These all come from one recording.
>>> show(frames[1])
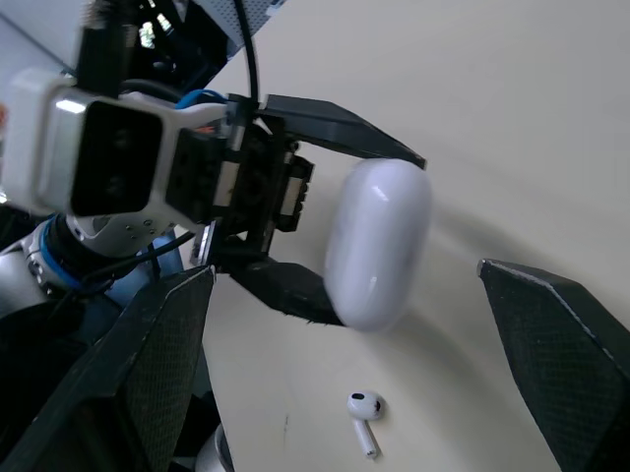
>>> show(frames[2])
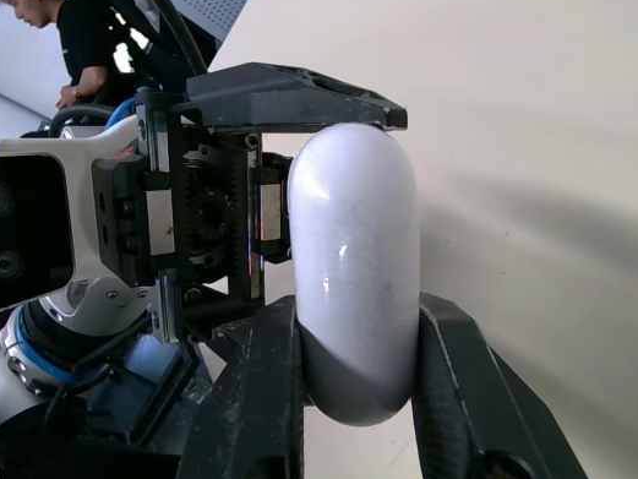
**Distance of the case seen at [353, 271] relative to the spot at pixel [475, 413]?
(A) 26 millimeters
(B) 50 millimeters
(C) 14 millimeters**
(A)

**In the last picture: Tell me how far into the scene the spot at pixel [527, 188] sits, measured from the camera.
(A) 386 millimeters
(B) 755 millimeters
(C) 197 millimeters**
(C)

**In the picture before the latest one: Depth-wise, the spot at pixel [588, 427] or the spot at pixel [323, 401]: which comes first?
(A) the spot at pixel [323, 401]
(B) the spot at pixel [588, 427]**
(B)

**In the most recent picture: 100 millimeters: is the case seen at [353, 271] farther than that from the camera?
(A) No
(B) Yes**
(A)

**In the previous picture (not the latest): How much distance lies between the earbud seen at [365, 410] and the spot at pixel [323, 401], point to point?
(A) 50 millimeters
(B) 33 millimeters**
(B)

